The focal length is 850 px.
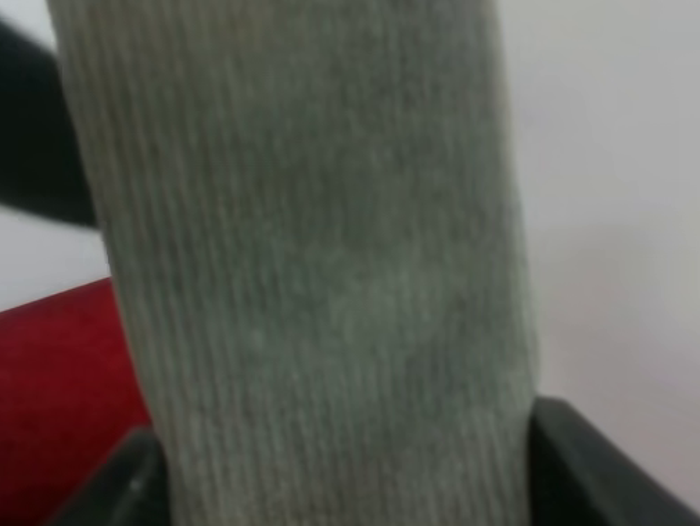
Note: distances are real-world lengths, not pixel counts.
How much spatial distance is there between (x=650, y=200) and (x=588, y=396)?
0.341ft

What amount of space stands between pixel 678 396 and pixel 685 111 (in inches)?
5.29

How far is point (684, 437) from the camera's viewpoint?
40.3 centimetres

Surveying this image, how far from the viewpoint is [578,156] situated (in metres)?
0.38

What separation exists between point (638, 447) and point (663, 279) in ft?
0.29

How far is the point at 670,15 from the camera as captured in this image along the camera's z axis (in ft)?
1.12

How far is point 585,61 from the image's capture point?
1.182 ft

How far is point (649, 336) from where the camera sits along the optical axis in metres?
0.39

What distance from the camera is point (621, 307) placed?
15.44 inches

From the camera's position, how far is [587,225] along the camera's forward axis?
38.5 centimetres

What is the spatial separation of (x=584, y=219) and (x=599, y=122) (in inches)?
1.75

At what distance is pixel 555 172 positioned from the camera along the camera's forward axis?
38.2cm

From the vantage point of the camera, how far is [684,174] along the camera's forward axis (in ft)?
1.19

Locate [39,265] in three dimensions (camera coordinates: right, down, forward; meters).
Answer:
(-0.136, 0.001, 0.383)

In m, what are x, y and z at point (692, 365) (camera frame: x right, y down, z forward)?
(0.158, 0.047, 0.390)

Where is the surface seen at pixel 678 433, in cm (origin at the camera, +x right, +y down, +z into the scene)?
(15.8, 8.2, 40.4)

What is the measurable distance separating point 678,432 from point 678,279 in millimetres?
79

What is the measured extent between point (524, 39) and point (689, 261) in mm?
121
